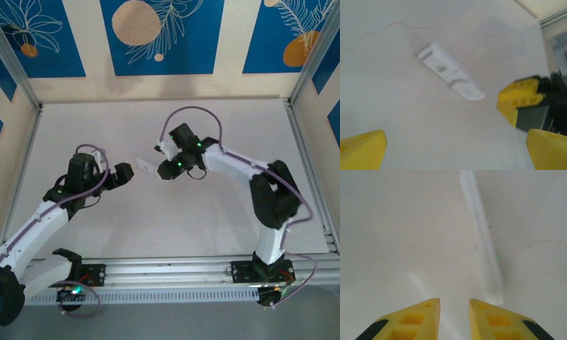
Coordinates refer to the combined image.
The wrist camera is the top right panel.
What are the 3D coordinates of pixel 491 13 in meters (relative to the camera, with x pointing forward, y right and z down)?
(0.442, 0.121, -0.229)

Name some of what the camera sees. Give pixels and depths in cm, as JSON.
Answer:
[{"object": "remote control", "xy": [450, 72], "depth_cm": 25.9}]

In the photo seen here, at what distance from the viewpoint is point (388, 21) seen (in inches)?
9.24

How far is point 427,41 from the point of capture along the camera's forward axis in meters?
0.27

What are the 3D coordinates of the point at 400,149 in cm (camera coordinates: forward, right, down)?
(20.8, -8.0, 9.8)

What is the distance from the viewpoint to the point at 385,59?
21.9 centimetres

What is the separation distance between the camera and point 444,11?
317mm

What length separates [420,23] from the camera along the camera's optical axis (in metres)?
0.27

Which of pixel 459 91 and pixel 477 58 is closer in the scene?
pixel 459 91

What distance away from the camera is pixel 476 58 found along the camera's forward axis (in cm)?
35.5

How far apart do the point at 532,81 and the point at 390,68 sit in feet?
0.74

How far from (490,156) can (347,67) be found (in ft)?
1.06

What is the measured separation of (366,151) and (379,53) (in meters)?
0.18

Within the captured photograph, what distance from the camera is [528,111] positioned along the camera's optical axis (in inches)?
6.89

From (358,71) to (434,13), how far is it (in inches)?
7.60

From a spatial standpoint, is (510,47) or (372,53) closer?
(372,53)

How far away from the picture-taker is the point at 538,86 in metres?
0.20
